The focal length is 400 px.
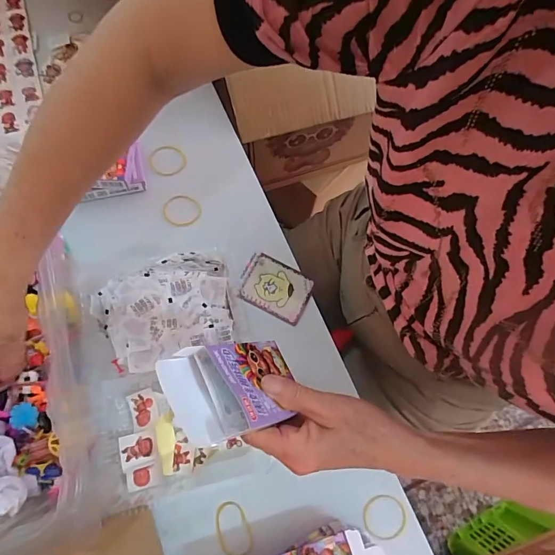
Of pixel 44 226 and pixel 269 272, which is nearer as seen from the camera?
pixel 44 226

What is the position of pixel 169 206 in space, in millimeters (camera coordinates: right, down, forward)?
(-135, -89, 496)

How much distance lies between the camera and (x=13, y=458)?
35.8 centimetres

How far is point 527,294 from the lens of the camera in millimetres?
280

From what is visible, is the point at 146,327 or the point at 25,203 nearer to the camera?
the point at 25,203

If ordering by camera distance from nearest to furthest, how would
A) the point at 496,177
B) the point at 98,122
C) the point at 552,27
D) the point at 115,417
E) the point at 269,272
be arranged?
the point at 552,27
the point at 496,177
the point at 98,122
the point at 115,417
the point at 269,272

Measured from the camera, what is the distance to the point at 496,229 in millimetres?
279

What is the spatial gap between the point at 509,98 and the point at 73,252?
0.440m

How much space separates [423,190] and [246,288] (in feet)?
0.783

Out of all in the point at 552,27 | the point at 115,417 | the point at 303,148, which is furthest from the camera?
the point at 303,148

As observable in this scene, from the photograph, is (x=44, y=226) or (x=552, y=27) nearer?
(x=552, y=27)

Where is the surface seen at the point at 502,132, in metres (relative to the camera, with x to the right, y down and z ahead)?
(0.134, -0.086, 0.236)

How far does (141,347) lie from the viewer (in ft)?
1.415

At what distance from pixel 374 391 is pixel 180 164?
40.1 cm

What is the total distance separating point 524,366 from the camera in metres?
0.281

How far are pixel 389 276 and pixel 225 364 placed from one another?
226 millimetres

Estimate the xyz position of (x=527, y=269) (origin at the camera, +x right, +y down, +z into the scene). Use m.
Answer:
(0.175, -0.005, 0.277)

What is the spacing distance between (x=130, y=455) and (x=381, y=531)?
271 mm

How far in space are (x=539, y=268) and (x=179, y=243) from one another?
372mm

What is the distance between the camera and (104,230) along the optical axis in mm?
476

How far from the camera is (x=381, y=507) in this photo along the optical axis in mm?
415

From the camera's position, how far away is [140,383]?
1.359 ft

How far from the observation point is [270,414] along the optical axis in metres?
0.279
